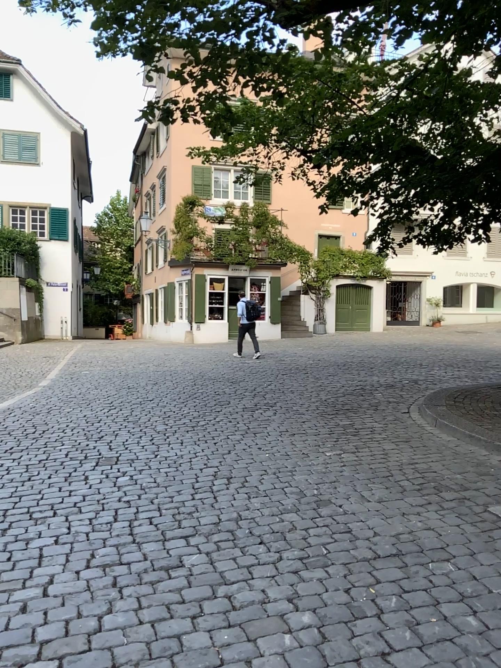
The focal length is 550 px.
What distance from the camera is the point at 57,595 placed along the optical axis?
270cm

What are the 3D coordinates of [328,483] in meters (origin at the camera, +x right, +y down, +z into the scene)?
(0.59, 1.16, 4.25)

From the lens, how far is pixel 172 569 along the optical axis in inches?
116

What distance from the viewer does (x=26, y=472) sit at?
14.9ft

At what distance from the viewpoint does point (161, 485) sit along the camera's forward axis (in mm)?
4250

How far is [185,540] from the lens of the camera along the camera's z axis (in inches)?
130

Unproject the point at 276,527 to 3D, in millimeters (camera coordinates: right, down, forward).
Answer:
(156, 1218, 3461)

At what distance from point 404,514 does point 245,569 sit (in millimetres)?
1260

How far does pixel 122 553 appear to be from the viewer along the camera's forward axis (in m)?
3.13

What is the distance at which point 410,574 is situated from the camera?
2.87m

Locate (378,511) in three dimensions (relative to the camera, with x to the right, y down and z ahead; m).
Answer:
(0.85, 1.20, 3.69)

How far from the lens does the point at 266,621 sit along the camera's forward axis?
2.46 m

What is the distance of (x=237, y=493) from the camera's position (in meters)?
4.07

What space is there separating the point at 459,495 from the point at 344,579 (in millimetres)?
1527
